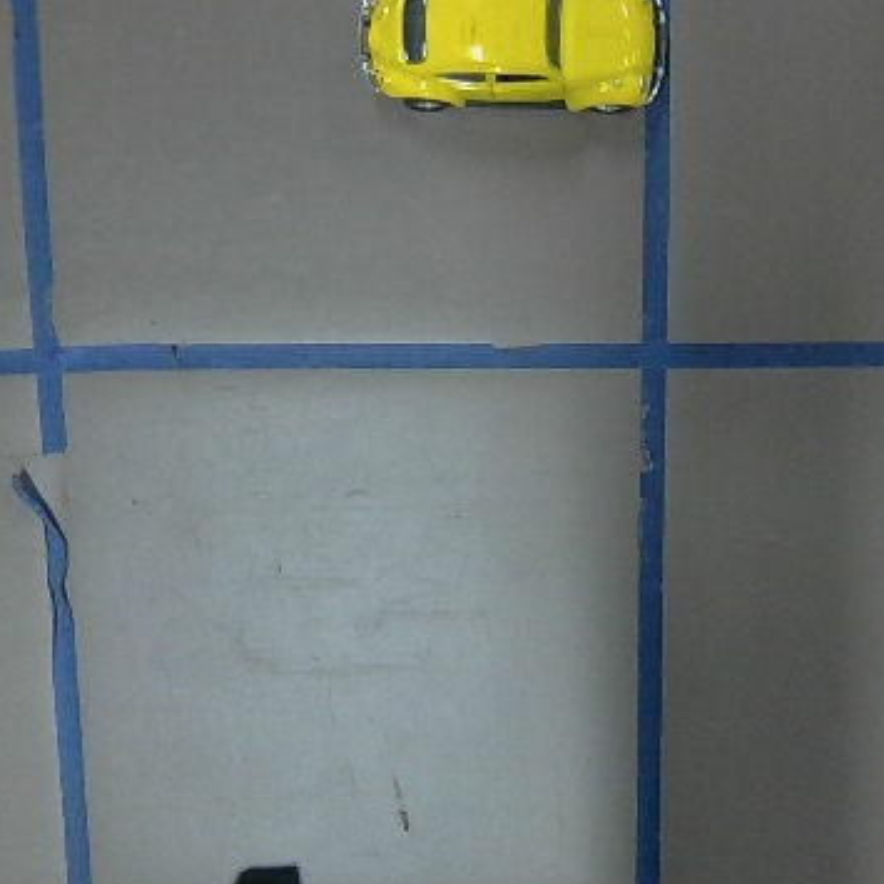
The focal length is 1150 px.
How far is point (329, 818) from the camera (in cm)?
48.8
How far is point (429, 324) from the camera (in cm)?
45.8
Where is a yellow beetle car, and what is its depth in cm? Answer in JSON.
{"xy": [454, 41], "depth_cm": 41.1}
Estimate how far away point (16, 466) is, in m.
0.47
